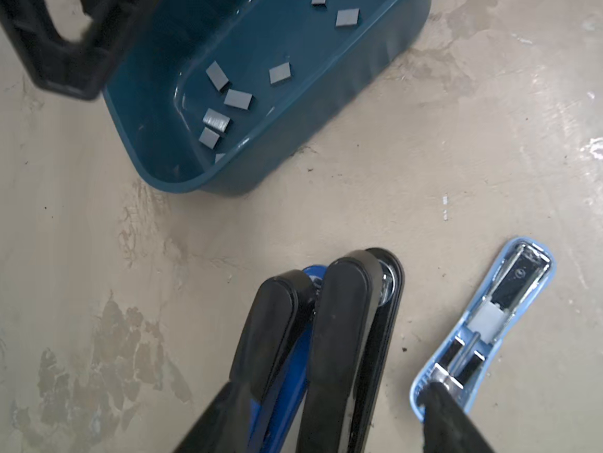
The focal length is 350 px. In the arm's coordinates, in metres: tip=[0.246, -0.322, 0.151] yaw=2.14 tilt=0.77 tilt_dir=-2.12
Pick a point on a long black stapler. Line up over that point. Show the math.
Long black stapler: at (343, 346)
Going straight down, the gripper lands at: (415, 332)
Error right in the image ~ -0.026 m
Error up in the image ~ 0.000 m
Image right, in the arm's axes = (cos(yaw), sin(yaw)) = (cos(2.14), sin(2.14)) = (-0.539, 0.842)
Image up, in the arm's axes = (-sin(yaw), cos(yaw)) = (-0.842, -0.539)
Move = error right * image right + error up * image up = -0.026 * (-0.539, 0.842) + 0.000 * (-0.842, -0.539) = (0.014, -0.022) m
Goal = tip + move = (0.246, -0.322) + (0.014, -0.022) = (0.260, -0.344) m
Distance to move = sqrt(0.014**2 + (-0.022)**2) = 0.026 m
Already lined up (within 0.02 m)? 0.026 >= 0.02, so no
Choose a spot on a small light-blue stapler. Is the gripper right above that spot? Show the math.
Small light-blue stapler: at (485, 326)
Going straight down, the gripper lands at: (415, 332)
Error right in the image ~ 0.041 m
Error up in the image ~ 0.006 m
Image right, in the arm's axes = (cos(yaw), sin(yaw)) = (cos(2.14), sin(2.14)) = (-0.539, 0.842)
Image up, in the arm's axes = (-sin(yaw), cos(yaw)) = (-0.842, -0.539)
Move = error right * image right + error up * image up = 0.041 * (-0.539, 0.842) + 0.006 * (-0.842, -0.539) = (-0.027, 0.031) m
Goal = tip + move = (0.246, -0.322) + (-0.027, 0.031) = (0.219, -0.291) m
Distance to move = sqrt((-0.027)**2 + 0.031**2) = 0.041 m
Lined up (within 0.02 m)? 0.041 >= 0.02, so no
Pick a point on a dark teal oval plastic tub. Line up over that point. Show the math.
Dark teal oval plastic tub: at (394, 45)
Going straight down, the gripper lands at: (415, 332)
Error right in the image ~ -0.002 m
Error up in the image ~ 0.176 m
Image right, in the arm's axes = (cos(yaw), sin(yaw)) = (cos(2.14), sin(2.14)) = (-0.539, 0.842)
Image up, in the arm's axes = (-sin(yaw), cos(yaw)) = (-0.842, -0.539)
Move = error right * image right + error up * image up = -0.002 * (-0.539, 0.842) + 0.176 * (-0.842, -0.539) = (-0.147, -0.097) m
Goal = tip + move = (0.246, -0.322) + (-0.147, -0.097) = (0.099, -0.419) m
Distance to move = sqrt((-0.147)**2 + (-0.097)**2) = 0.176 m
Already lined up (within 0.02 m)? 0.176 >= 0.02, so no
